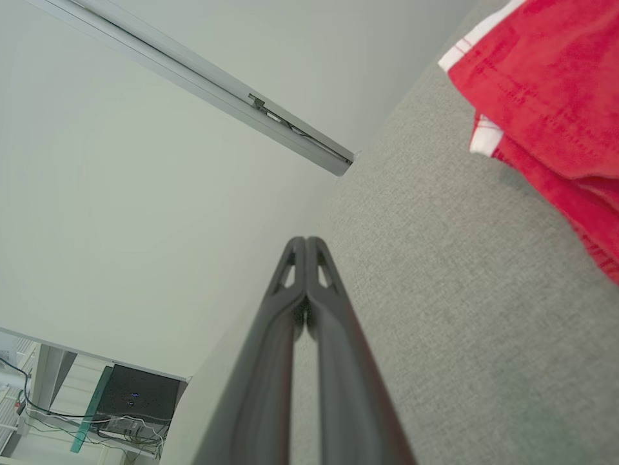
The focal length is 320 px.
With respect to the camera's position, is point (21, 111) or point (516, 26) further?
point (21, 111)

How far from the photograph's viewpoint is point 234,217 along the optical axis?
0.774 m

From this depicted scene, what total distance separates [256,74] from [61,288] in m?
0.781

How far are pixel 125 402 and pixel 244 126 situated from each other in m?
1.891

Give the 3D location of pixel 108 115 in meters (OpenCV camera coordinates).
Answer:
(-0.408, -0.237, 0.631)

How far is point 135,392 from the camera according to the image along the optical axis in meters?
1.841

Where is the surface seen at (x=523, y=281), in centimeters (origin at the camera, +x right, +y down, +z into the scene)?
(10.4, 2.4, 15.3)

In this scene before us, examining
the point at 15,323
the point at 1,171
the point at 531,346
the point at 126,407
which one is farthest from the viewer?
the point at 126,407

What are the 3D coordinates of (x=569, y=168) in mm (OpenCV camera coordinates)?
(89, -22, 106)

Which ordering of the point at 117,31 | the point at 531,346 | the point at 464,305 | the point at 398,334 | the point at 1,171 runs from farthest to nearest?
the point at 1,171
the point at 117,31
the point at 398,334
the point at 464,305
the point at 531,346

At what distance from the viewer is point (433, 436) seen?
16.0 centimetres

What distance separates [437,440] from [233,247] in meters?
0.719

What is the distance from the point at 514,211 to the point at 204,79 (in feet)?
2.025

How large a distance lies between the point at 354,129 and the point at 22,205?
0.780m

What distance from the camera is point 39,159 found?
66.3 centimetres

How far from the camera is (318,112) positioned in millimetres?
651

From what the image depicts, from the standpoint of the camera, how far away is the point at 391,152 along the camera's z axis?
1.055 feet

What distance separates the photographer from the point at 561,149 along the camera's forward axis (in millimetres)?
111

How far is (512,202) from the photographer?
175 mm

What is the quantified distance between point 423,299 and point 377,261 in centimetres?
6.3

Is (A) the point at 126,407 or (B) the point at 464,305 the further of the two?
(A) the point at 126,407

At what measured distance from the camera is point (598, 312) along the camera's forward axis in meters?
0.124

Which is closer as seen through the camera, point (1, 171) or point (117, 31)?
point (117, 31)
